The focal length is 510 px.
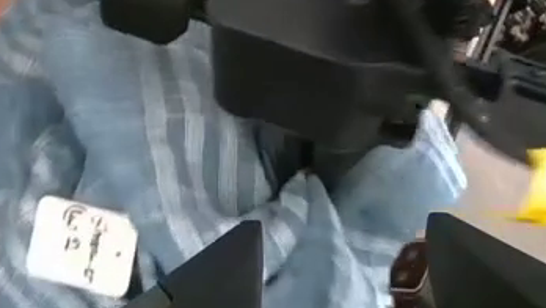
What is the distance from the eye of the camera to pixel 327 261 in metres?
0.209

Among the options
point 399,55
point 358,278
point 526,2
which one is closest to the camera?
point 399,55

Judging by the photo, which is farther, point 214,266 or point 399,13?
point 399,13

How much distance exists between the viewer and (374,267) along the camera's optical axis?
0.233 metres

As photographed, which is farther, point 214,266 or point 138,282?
point 138,282

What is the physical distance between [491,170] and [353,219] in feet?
4.761

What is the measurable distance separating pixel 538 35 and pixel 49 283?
0.640 m

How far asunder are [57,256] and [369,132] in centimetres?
16.2

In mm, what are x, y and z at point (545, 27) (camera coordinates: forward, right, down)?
(629, 347, -161)

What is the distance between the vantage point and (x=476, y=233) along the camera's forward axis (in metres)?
0.092

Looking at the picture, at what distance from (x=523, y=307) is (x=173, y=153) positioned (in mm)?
172

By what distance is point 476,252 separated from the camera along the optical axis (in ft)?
0.271

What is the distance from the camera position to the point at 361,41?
128mm

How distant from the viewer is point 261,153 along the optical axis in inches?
8.77

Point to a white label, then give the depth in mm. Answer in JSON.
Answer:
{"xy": [85, 247], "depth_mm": 227}

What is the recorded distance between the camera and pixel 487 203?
58.52 inches

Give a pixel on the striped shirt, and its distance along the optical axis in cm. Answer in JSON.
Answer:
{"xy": [102, 148], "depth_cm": 22.0}

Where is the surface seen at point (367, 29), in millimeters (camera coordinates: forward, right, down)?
(131, 25, -32)

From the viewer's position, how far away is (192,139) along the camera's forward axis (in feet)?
0.729
